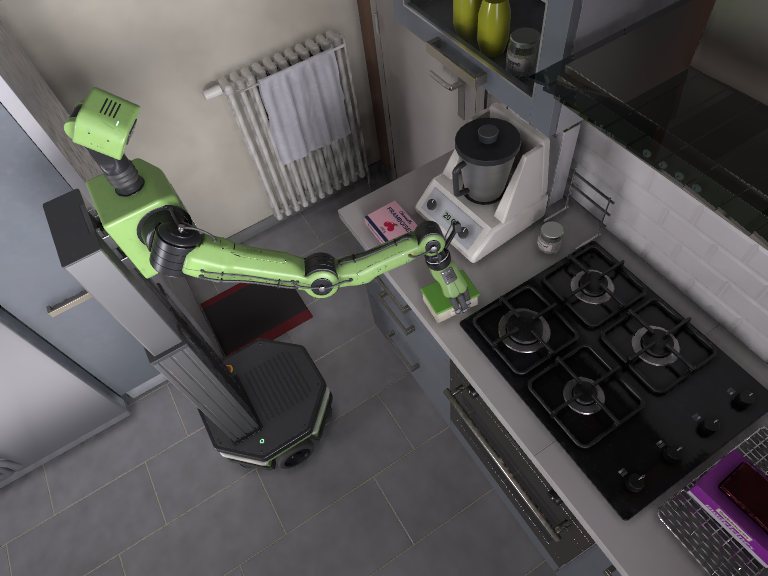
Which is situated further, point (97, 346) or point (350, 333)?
point (350, 333)

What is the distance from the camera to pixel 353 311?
2.658m

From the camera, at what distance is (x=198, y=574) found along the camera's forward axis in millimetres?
2062

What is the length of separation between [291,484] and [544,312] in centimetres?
135.1

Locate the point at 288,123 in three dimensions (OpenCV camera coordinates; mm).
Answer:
(-424, -731, 2361)

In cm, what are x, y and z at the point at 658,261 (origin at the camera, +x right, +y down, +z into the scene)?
(78.3, -7.6, 151.6)

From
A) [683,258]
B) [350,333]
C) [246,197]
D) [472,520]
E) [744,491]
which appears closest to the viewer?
[744,491]

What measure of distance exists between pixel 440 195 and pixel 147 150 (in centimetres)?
141.3

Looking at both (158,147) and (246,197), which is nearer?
(158,147)

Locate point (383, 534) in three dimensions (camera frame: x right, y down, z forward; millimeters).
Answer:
(-2, 961, 2071)

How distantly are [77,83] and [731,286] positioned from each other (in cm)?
226.3

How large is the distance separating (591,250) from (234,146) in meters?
1.738

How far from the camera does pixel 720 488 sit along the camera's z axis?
112.4 cm

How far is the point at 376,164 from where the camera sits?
10.294ft

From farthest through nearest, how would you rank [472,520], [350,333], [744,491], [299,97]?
[350,333] → [299,97] → [472,520] → [744,491]

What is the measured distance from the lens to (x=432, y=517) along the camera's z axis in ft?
6.846

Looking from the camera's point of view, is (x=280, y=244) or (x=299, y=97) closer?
(x=299, y=97)

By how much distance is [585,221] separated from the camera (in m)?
1.673

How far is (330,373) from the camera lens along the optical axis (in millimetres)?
2481

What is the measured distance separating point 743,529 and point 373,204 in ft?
4.309

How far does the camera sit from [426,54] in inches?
80.70

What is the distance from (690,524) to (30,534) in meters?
2.443

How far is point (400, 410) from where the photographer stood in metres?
2.344
